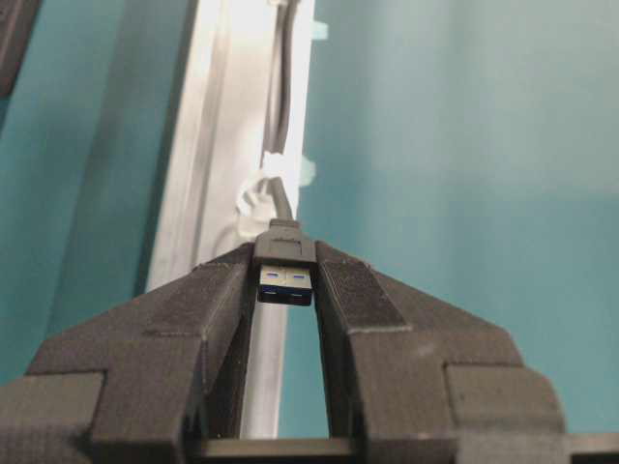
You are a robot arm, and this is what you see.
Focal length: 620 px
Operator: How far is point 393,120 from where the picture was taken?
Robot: 13.1 inches.
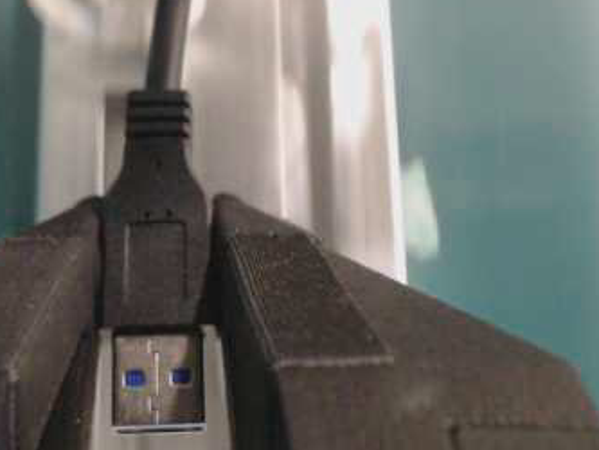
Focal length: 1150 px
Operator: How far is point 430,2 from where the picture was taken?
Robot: 8.8 inches.
